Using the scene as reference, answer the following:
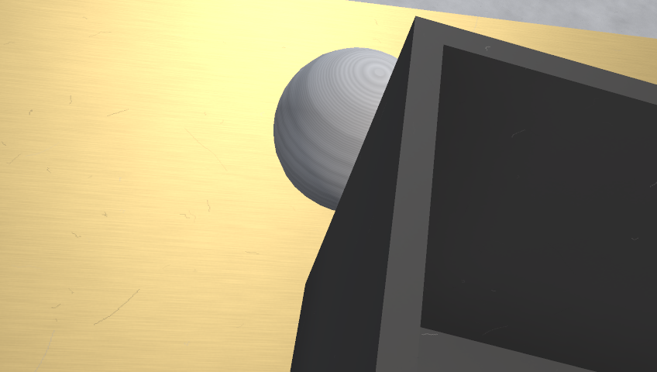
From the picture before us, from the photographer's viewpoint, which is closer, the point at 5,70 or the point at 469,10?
the point at 5,70

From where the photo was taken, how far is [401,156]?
23.3cm

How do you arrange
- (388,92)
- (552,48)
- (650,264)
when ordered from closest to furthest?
1. (388,92)
2. (650,264)
3. (552,48)

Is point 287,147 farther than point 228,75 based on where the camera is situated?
No

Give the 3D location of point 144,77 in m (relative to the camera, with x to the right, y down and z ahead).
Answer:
(-0.069, -0.041, 0.396)

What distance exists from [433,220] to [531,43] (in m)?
0.182

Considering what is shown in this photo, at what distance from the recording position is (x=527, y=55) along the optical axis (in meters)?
0.266

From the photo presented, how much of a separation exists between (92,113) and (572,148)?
178 millimetres

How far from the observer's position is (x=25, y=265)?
1.090 ft

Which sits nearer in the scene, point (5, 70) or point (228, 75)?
point (5, 70)

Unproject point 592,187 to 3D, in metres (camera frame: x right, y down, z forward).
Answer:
(0.072, 0.001, 0.292)

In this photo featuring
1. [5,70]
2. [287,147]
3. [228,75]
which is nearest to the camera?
[287,147]

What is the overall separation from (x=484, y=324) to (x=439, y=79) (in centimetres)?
11.9

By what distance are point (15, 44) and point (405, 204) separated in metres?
0.219

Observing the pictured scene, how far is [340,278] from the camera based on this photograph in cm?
27.5

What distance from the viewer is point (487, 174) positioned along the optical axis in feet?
0.962

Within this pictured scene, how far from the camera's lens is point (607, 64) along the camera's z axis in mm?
470

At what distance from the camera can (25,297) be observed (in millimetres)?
325

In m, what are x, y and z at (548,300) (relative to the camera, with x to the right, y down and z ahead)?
(0.068, 0.036, 0.332)

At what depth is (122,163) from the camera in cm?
36.7

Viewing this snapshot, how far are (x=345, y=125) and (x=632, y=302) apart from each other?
10.4cm

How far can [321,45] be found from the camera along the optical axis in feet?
1.416

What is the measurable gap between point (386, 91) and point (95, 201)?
0.122m
